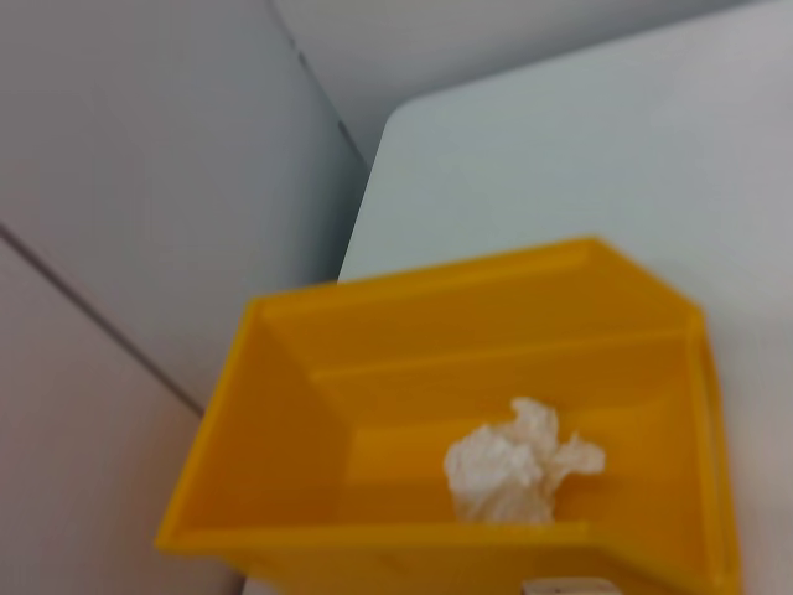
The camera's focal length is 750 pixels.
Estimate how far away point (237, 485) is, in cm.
33.8
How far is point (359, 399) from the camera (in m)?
0.417
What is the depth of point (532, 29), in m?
0.631
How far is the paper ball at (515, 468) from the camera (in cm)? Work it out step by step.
Real size ~ 5.1 cm
Edges: (476, 429), (554, 507)
Apparent size = sqrt((554 - 476)**2 + (507 - 429)**2) = 110 px
Distance from the camera = focal length * real size / apparent size = 750 * 5.1 / 110 = 34.8 cm
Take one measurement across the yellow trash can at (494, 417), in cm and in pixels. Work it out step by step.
Real size ~ 21.9 cm
Edges: (206, 417), (721, 417)
Apparent size = 721 - 206 = 515 px
